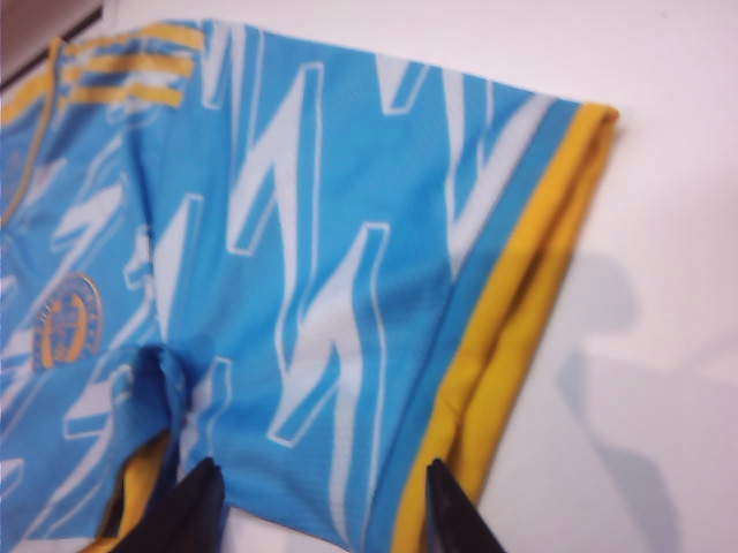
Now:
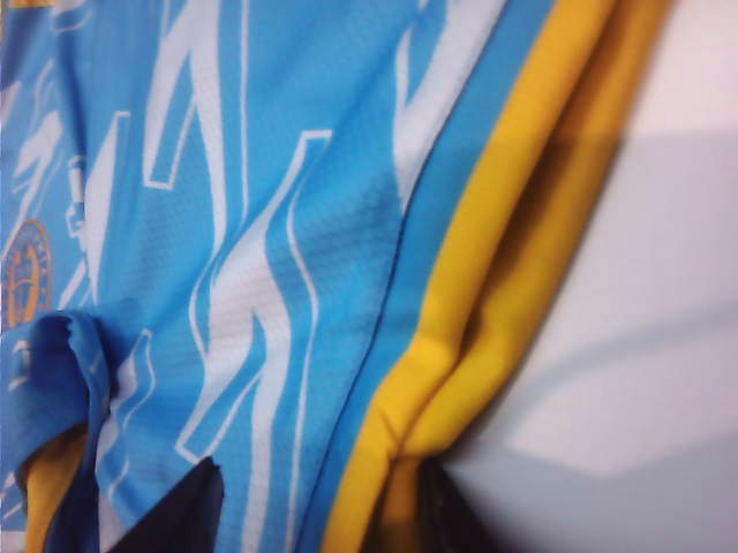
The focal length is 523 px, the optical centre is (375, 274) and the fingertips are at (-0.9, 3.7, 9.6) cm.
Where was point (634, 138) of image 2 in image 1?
[580, 254]
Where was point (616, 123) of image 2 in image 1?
[570, 244]
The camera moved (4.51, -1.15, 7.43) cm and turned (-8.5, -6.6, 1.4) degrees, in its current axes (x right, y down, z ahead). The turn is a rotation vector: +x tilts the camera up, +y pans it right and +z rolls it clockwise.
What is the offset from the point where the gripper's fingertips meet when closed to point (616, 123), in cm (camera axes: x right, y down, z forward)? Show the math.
In image 1: (570, 244)
Lens distortion: small
With the camera's turn undone = (570, 244) rotated by (8.5, 6.6, -1.4) degrees = (645, 155)
Disparity in y = 155 − 123 = 32 px
Pixels from centre = 155 − 274 = -119 px
Depth = (focal length × move down − pixels from centre × move ahead) / disparity = (523 × (-1.15) − (-119) × 7.43) / 32 = (-601.45 − (-884.17)) / 32 = 282.72 / 32 = 8.8 cm
Right of the camera = (x − centre x) × depth / focal length = (616 − 375) × 8.8 / 523 = 4.1 cm
Down from the camera = (y − centre y) × depth / focal length = (123 − 274) × 8.8 / 523 = -2.5 cm
From the fingertips = (right, down, depth) − fingertips = (4.1, -2.5, 8.8) − (-0.9, 3.7, 9.6) = (5.0, -6.2, -0.8) cm
Between the fingers? no
